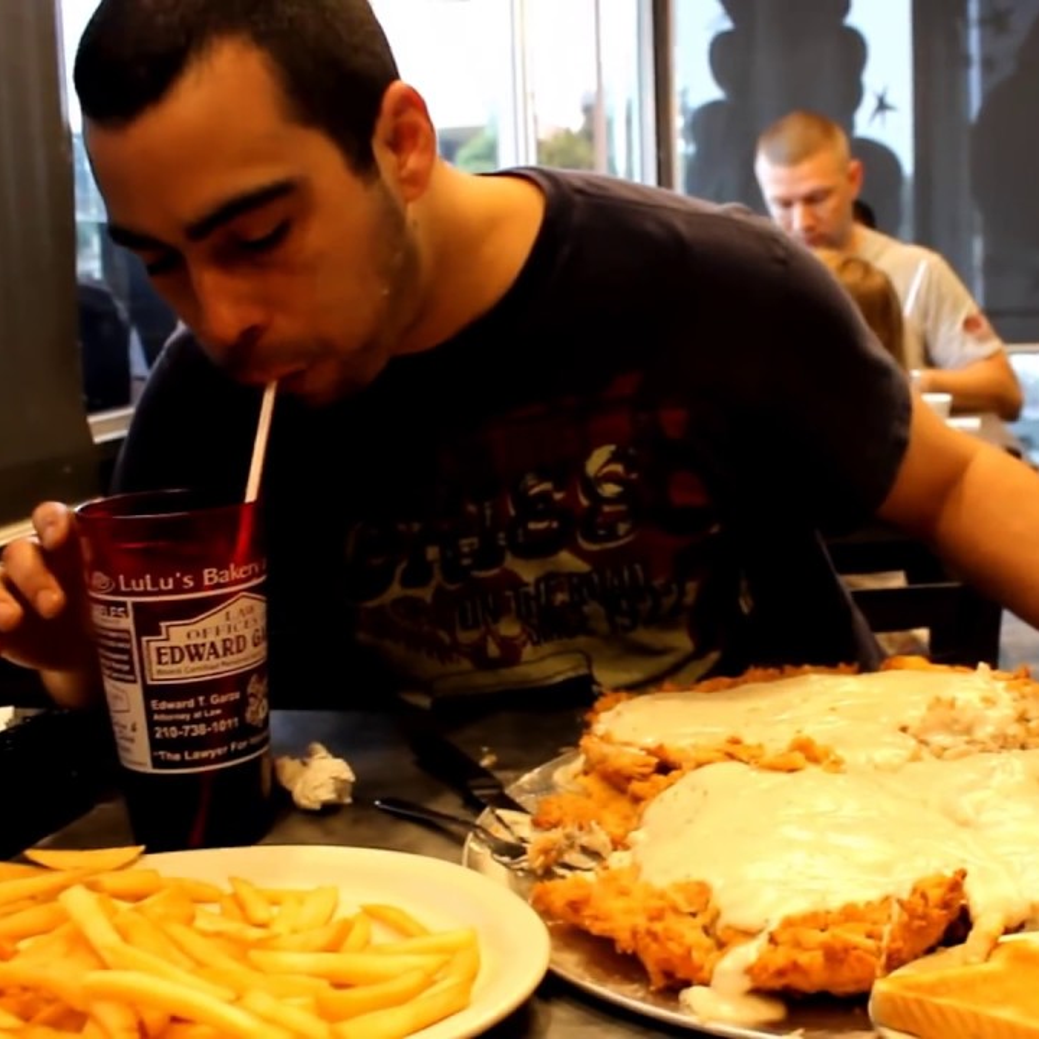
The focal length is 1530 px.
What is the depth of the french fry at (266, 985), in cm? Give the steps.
Endpoints: (203, 976), (321, 992)
Actual span ≈ 5.9 cm
Span in pixels = √((321 - 203)² + (992 - 976)²) = 119 px
Depth = focal length · actual span / span in pixels = 1530 · 5.9 / 119 = 75.9 cm
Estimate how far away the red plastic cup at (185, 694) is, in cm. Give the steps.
Endpoints: (165, 491), (205, 847)
Actual span ≈ 22.9 cm
Span in pixels = √((205 - 165)² + (847 - 491)²) = 358 px
Depth = focal length · actual span / span in pixels = 1530 · 22.9 / 358 = 97.9 cm
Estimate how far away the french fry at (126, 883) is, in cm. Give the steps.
Endpoints: (87, 885), (164, 885)
Actual span ≈ 4.5 cm
Span in pixels = 164 - 87 = 77 px
Depth = focal length · actual span / span in pixels = 1530 · 4.5 / 77 = 89.4 cm
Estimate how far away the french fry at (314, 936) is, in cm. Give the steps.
Endpoints: (264, 947), (353, 922)
Actual span ≈ 5.0 cm
Span in pixels = √((353 - 264)² + (947 - 922)²) = 92 px
Depth = focal length · actual span / span in pixels = 1530 · 5.0 / 92 = 83.2 cm
